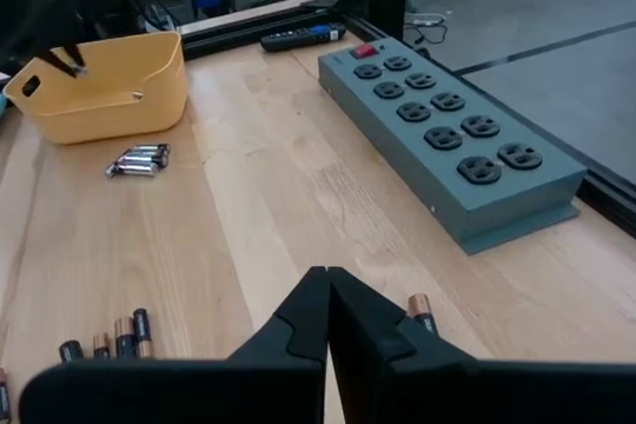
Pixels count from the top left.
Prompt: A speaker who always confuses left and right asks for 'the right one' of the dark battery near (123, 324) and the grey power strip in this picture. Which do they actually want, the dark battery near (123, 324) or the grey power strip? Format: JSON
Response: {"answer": "the dark battery"}

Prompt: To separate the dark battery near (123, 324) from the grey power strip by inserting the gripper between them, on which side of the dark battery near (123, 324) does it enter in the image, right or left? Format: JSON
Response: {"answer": "right"}

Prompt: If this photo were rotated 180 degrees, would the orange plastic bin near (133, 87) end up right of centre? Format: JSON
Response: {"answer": "yes"}

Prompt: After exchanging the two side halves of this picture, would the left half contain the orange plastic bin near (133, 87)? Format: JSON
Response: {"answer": "no"}

